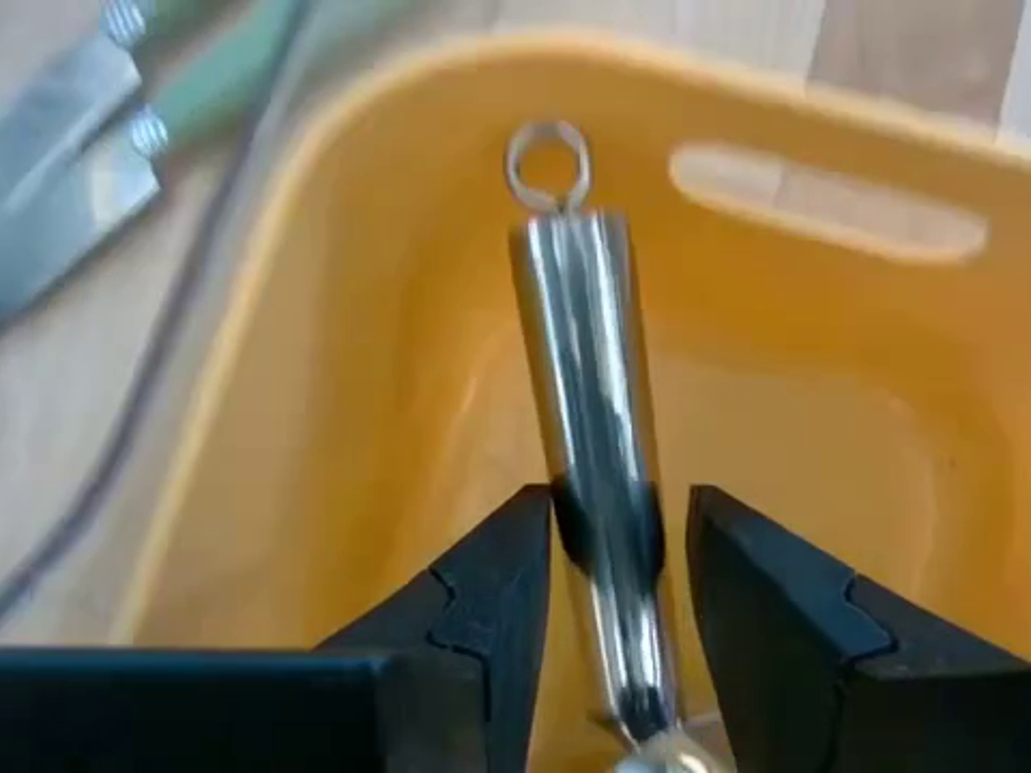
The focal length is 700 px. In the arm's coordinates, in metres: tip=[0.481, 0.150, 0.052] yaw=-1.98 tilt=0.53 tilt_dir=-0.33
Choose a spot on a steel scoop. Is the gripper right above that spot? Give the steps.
Steel scoop: at (585, 353)
Spot straight below the gripper: (616, 514)
Offset right in the picture ≈ -0.004 m
Offset up in the picture ≈ 0.022 m
Picture right, in the arm's axes = (cos(yaw), sin(yaw)) = (cos(-1.98), sin(-1.98)) = (-0.398, -0.917)
Picture up, in the arm's axes = (-sin(yaw), cos(yaw)) = (0.917, -0.398)
Move = offset right * picture right + offset up * picture up = -0.004 * (-0.398, -0.917) + 0.022 * (0.917, -0.398) = (0.022, -0.005) m
Target = tip + move = (0.481, 0.150) + (0.022, -0.005) = (0.503, 0.145) m
Length of the move = sqrt(0.022^2 + (-0.005)^2) = 0.023 m
Lined up (within 0.02 m)? 0.023 >= 0.02, so no
